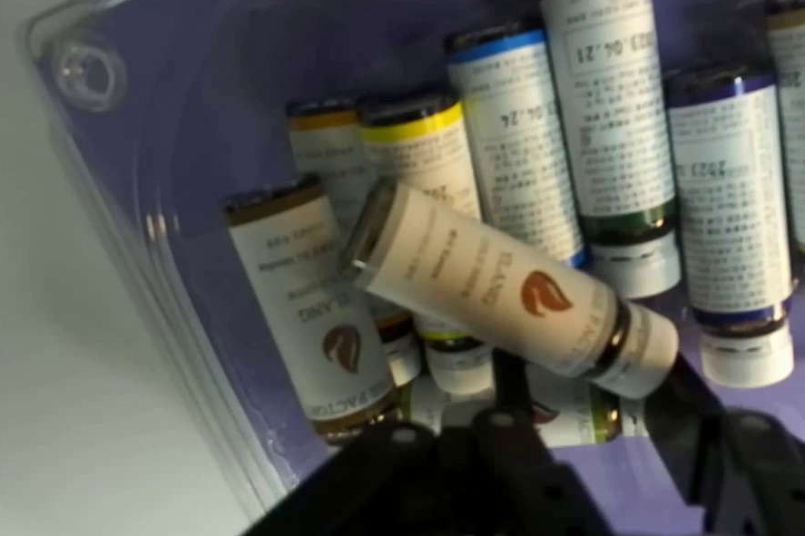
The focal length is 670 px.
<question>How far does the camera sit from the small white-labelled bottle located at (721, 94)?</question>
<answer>5.7 in</answer>
